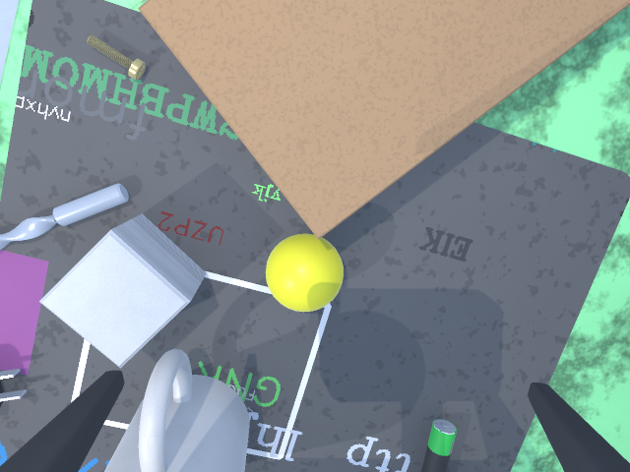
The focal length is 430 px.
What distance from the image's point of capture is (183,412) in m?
0.21

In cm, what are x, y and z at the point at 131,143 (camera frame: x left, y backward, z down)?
(9.4, -21.9, -4.7)

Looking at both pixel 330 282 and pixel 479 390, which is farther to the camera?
pixel 479 390

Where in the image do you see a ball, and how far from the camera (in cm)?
(304, 272), 20.0 cm

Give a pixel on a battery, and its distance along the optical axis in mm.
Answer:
(439, 446), 256 mm

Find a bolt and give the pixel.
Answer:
(118, 58)

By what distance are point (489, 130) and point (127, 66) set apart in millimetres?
187

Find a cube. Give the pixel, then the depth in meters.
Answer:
[126, 289], 0.188 meters

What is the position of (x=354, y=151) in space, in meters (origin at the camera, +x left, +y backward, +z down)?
(-0.016, -0.168, -0.033)

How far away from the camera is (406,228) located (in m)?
0.24

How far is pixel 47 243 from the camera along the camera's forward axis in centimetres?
22.6

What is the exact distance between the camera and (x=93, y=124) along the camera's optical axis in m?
0.22

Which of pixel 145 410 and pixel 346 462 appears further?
pixel 346 462

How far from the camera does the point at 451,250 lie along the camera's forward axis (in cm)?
24.5

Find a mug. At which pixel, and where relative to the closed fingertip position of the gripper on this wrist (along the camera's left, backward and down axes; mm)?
(191,424), offset (61, -107, 56)

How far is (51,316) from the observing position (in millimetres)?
235

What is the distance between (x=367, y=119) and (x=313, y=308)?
94mm

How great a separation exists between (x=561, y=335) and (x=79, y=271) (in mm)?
267

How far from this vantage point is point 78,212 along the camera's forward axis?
0.21 metres

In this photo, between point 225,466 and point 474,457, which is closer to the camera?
point 225,466

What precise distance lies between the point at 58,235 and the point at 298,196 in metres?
0.14

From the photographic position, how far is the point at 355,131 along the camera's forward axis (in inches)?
6.55
